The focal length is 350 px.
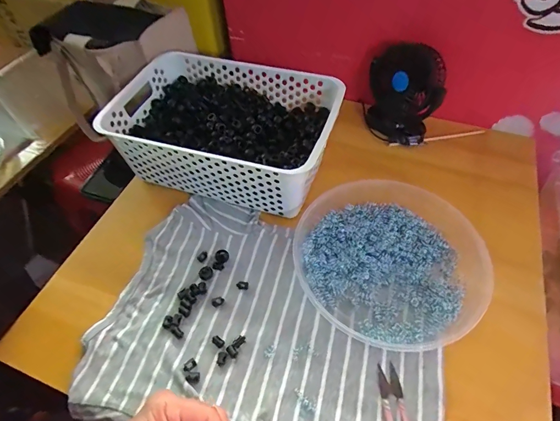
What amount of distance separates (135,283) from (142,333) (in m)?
0.067

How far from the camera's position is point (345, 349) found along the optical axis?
15.48 inches

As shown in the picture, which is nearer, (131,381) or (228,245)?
(131,381)

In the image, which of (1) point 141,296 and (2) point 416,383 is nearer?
(2) point 416,383

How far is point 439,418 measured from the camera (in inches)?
13.80

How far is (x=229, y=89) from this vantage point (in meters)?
0.579

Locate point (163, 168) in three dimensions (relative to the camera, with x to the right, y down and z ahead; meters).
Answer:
(-0.166, -0.060, 0.499)

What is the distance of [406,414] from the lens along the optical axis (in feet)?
1.162

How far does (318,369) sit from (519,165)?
0.446 metres

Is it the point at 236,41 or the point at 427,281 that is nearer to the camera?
the point at 427,281

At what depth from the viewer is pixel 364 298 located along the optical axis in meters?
0.422

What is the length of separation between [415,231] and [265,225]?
203 mm

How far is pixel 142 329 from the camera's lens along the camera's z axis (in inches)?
16.40

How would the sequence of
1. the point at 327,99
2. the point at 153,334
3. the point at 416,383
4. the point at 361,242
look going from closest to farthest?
the point at 416,383, the point at 153,334, the point at 361,242, the point at 327,99

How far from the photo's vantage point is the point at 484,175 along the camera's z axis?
0.556 metres

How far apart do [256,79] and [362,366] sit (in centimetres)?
43.9

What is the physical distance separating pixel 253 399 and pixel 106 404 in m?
0.156

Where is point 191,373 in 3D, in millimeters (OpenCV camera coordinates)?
(-97, 179, 385)

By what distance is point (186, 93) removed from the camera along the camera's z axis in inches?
23.07

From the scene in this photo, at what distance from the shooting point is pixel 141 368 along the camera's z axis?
0.390m

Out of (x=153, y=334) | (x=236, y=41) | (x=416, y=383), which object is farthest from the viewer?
(x=236, y=41)

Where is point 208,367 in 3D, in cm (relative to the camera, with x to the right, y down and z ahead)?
(-7.9, 17.4, 38.8)

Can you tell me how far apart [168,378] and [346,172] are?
37.1 cm
